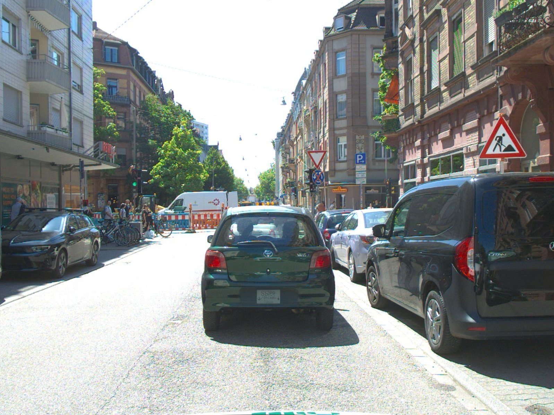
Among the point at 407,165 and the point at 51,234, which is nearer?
the point at 51,234

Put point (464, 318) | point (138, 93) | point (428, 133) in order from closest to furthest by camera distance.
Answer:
point (464, 318)
point (428, 133)
point (138, 93)

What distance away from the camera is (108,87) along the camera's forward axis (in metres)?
59.5

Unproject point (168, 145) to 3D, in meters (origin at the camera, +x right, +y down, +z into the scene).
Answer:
(-10.24, -5.61, 52.52)

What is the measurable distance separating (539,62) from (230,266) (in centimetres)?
831

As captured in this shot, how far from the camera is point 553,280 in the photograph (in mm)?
5647

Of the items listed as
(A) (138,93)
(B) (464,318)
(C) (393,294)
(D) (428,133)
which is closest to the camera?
(B) (464,318)

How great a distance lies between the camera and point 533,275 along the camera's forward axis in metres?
5.69

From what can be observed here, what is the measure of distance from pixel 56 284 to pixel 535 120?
11.4 m

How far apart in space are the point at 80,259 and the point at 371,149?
120ft

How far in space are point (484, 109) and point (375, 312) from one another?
1039cm

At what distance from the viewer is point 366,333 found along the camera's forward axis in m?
6.80

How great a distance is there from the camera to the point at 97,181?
2302 inches

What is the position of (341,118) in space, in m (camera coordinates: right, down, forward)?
(5.60, -7.44, 48.87)

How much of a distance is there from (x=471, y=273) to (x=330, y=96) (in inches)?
1765

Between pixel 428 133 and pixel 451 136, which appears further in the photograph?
pixel 428 133

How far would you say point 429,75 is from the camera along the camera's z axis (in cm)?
2172

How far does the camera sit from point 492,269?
17.7 feet

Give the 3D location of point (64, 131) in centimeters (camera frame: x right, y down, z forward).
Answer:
(-959, -328, 2499)

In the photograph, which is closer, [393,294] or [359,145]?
[393,294]

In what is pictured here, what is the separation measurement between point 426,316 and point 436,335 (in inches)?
12.2

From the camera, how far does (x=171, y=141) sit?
59261 mm

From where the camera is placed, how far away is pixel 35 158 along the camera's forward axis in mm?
23380
